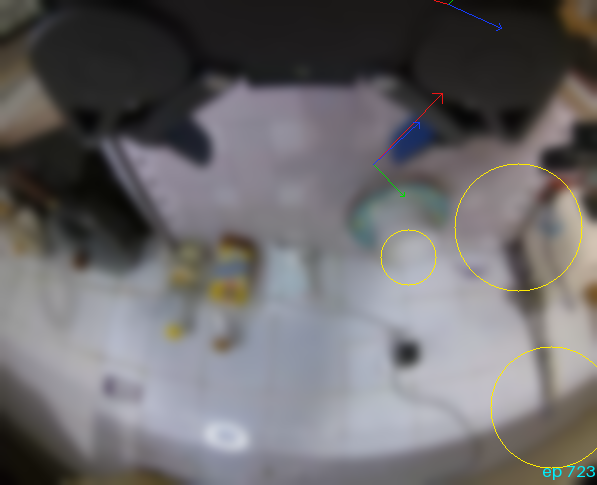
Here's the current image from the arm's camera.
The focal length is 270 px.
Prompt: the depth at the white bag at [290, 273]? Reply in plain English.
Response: It's roughly 58.9 centimetres from the lens.

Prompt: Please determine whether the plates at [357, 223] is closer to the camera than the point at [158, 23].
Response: No

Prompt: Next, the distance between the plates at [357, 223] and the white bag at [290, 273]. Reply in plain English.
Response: approx 18.5 centimetres

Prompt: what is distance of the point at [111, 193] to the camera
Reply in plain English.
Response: Maybe 48.0 centimetres.

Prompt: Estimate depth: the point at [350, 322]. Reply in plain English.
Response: Its depth is about 58.1 centimetres.

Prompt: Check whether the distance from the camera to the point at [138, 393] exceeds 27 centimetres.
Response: Yes

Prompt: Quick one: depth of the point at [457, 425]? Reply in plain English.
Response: It's 42.7 centimetres away.

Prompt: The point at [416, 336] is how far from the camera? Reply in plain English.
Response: I'd say 55.4 centimetres.

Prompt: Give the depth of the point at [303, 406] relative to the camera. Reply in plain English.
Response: Depth: 48.3 centimetres.

